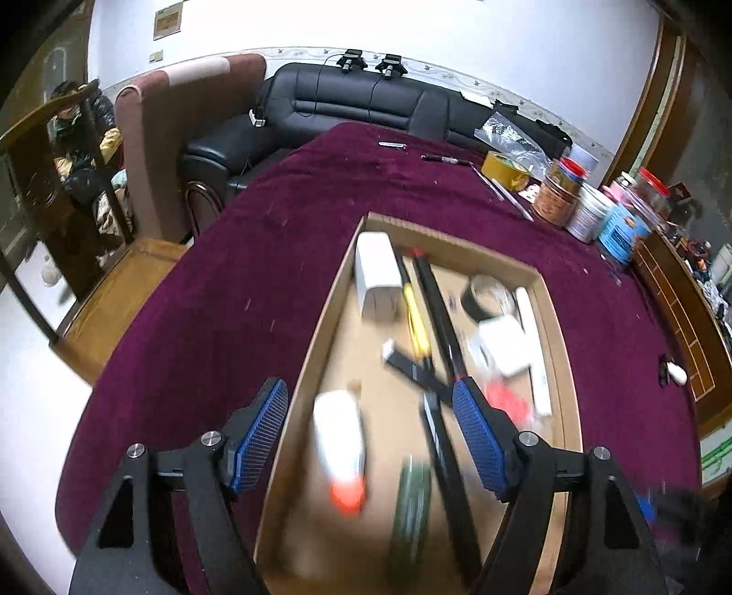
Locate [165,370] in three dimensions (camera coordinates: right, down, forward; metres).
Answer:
(-0.142, 0.042, 0.158)

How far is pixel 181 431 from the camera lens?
13.8 cm

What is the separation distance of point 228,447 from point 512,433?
86 mm

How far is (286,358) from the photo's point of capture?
0.622ft

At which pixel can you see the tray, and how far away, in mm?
(321, 329), 176 mm

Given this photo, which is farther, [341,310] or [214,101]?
[214,101]

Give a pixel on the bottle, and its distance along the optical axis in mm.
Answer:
(341, 445), 138 mm

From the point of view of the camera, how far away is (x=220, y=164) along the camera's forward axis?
2.953ft

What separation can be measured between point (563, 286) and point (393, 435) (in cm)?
31.6

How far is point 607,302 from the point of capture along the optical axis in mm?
330

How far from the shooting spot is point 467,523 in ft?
0.411

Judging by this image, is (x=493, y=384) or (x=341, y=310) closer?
(x=493, y=384)

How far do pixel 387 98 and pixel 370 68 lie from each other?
26.7 centimetres

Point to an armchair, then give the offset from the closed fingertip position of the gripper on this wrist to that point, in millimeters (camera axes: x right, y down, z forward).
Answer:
(183, 137), offset (-775, -762, 701)

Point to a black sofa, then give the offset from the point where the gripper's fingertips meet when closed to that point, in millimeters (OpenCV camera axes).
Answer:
(357, 104), offset (-50, -1035, 972)

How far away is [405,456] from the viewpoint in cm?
16.2

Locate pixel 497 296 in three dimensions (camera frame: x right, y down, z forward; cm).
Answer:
(12.9, -1.4, 25.9)

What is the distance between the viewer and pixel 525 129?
1.089 meters

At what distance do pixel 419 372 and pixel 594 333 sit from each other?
278 mm

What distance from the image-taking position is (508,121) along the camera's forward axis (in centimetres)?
104.1

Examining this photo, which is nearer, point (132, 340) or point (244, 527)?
point (244, 527)
